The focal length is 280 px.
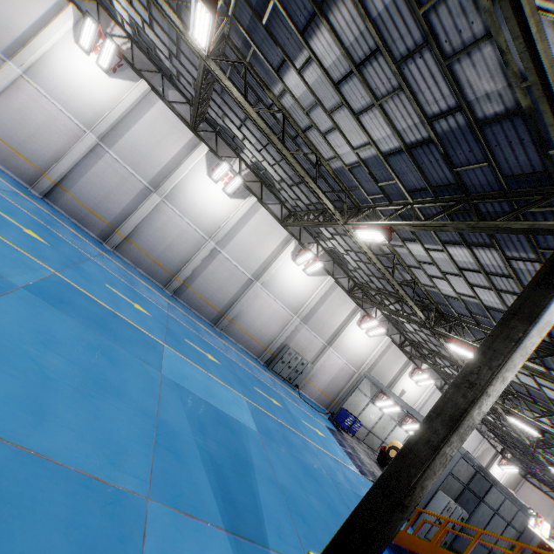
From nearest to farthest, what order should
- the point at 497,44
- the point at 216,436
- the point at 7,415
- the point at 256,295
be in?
the point at 7,415
the point at 497,44
the point at 216,436
the point at 256,295

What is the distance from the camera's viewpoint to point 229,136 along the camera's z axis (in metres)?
15.7

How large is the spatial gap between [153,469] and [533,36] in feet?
27.6

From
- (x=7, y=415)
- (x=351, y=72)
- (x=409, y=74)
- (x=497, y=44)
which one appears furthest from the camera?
(x=351, y=72)

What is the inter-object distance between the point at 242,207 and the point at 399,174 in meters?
10.6

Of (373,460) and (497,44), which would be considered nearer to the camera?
(497,44)

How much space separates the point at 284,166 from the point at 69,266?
10.1 meters

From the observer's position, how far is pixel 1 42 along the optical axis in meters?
12.7

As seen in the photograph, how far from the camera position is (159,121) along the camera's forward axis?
15.3 metres

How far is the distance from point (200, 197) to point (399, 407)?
20551mm

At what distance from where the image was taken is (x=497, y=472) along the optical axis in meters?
33.1

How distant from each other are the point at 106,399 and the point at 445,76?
30.2ft

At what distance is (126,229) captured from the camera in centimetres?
1550

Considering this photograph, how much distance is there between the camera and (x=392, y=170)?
28.2 ft

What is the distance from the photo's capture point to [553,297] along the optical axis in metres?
4.25

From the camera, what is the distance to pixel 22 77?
43.2 feet

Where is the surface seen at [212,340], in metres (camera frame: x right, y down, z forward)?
(-3.54, 3.49, 15.31)

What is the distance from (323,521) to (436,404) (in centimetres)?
604

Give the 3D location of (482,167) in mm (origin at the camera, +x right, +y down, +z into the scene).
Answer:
(4768, -2536, 6489)

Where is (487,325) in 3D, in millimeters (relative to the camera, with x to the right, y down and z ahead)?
(9350, 2173, 12396)

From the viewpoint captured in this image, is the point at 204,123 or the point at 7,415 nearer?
the point at 7,415

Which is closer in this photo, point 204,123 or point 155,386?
point 155,386

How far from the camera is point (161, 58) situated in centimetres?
1389
